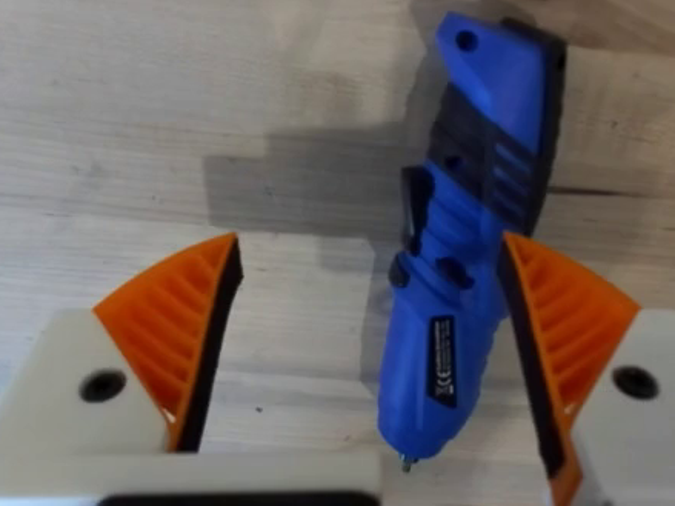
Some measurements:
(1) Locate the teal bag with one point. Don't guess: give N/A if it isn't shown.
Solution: N/A
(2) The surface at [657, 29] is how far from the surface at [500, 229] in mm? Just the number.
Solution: 94
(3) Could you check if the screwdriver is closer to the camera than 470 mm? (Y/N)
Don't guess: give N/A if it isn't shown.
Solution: Y
